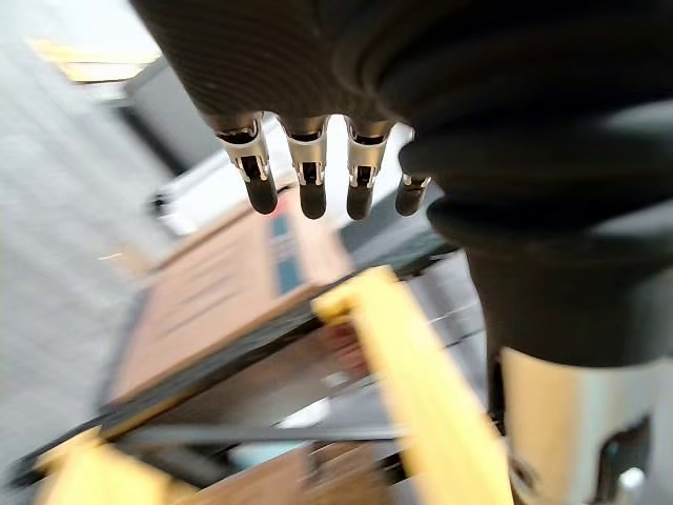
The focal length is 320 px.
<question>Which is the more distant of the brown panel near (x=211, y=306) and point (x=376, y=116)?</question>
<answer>The brown panel near (x=211, y=306)</answer>
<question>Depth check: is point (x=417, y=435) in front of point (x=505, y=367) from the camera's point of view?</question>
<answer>No</answer>
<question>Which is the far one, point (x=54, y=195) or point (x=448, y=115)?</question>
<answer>Point (x=54, y=195)</answer>
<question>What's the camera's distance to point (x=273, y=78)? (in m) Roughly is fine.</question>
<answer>0.06 m</answer>
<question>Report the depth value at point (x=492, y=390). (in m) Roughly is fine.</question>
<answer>0.07 m</answer>
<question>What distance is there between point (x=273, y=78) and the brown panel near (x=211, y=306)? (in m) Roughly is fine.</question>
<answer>0.66 m</answer>
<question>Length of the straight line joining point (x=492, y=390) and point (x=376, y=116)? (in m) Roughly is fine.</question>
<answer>0.07 m</answer>
